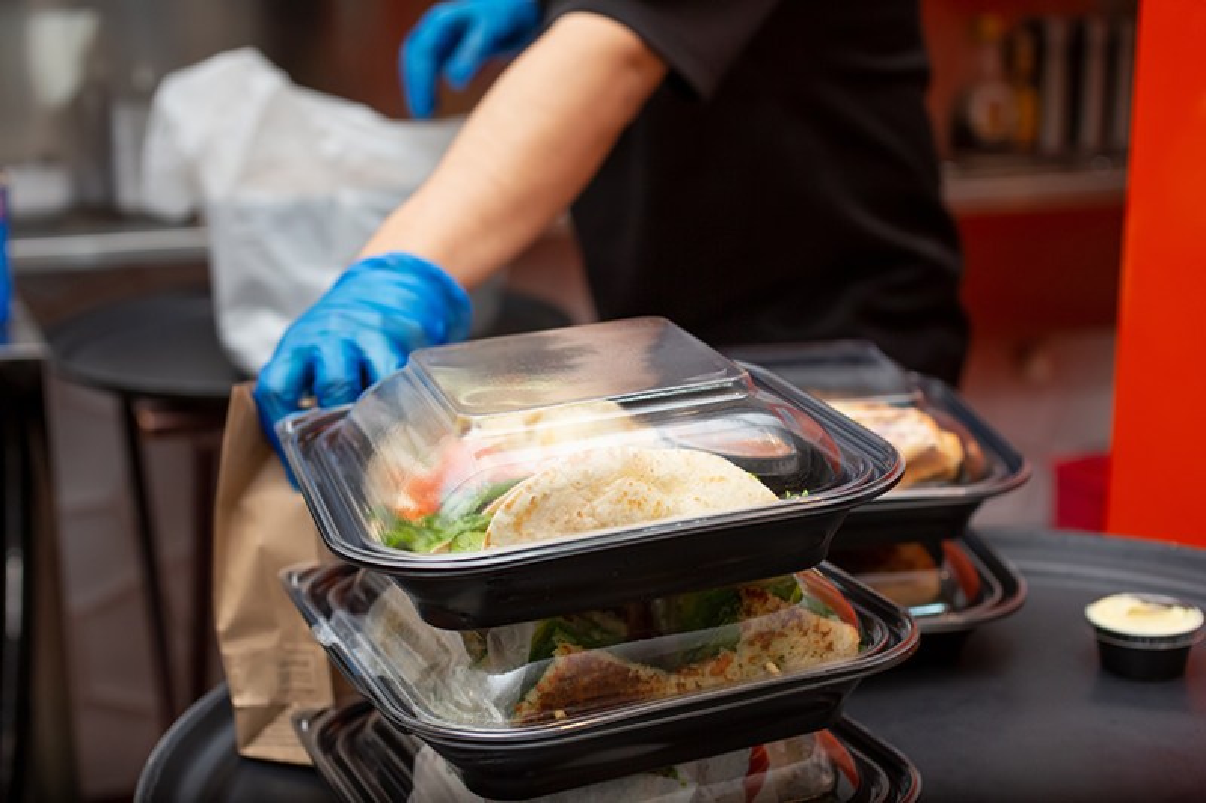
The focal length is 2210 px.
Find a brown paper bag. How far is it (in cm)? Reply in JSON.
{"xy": [260, 594], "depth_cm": 92.5}
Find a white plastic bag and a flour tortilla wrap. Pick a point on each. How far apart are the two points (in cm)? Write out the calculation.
White plastic bag: pixel (278, 187), depth ≈ 153.4 cm
Flour tortilla wrap: pixel (621, 491), depth ≈ 75.3 cm
Gap across the image ≈ 29.4 cm
Depth gap = 153.4 - 75.3 = 78.1 cm
Distance = √(gap across the image² + depth gap²) = √(29.4² + 78.1²) = 83.5 cm
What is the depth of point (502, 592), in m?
0.740
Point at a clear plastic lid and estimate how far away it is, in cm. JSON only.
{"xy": [570, 449], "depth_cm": 77.2}
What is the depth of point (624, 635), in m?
0.773
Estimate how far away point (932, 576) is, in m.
0.962
